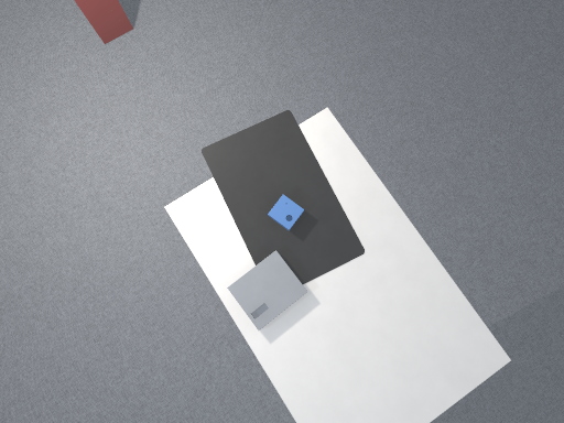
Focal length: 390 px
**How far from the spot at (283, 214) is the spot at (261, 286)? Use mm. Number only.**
196

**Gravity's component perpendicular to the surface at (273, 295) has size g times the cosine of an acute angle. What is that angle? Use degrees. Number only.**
0

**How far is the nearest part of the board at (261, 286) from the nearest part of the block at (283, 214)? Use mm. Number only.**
62

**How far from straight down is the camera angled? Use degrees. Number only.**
11

